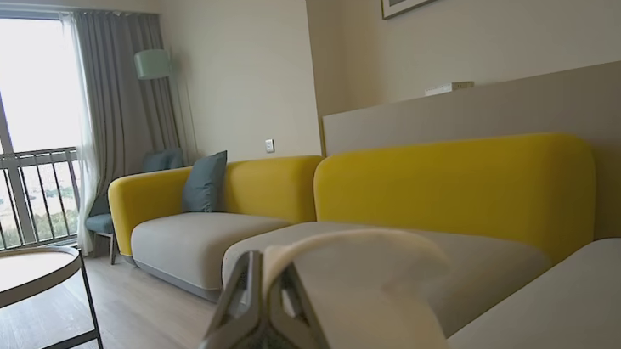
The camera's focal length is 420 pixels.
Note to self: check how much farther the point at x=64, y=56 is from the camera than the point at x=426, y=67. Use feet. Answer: 3.4 ft
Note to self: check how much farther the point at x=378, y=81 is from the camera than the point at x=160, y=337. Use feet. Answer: 2.5 ft
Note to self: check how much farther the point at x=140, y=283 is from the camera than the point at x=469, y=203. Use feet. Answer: 2.9 ft
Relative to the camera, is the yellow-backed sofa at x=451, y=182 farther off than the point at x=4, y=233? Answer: no
